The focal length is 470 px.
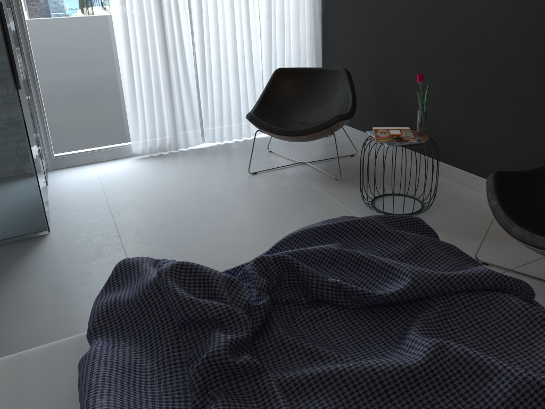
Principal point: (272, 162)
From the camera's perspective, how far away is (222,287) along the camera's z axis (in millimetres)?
1031

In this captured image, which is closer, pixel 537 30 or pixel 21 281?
pixel 21 281

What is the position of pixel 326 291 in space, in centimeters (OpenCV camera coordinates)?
(12, 29, 108)

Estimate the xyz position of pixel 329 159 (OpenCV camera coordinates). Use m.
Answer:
(0.45, -0.02, 3.70)

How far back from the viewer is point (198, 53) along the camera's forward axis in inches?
156

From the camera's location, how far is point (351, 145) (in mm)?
4031

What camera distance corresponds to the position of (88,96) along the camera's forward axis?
3.79 m

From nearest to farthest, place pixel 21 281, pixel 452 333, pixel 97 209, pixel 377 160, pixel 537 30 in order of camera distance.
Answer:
pixel 452 333
pixel 21 281
pixel 537 30
pixel 97 209
pixel 377 160

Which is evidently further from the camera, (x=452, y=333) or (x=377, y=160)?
(x=377, y=160)

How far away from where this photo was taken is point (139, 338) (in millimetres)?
1017

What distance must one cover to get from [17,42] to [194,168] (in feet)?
4.97

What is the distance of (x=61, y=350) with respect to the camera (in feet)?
3.79

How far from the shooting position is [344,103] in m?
3.53

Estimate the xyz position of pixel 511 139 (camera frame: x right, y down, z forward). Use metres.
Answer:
(1.38, -0.13, 2.72)

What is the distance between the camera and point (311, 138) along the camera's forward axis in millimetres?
3241

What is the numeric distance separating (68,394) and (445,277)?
0.86 m

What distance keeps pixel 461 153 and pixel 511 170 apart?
0.38m

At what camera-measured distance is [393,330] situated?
1019 millimetres

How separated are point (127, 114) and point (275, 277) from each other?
305 cm

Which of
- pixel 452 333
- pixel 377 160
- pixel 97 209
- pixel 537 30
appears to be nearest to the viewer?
pixel 452 333

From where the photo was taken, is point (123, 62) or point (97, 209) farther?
point (123, 62)

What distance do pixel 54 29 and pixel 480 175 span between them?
3.21 m

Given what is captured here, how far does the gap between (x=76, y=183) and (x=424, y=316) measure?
3.04m
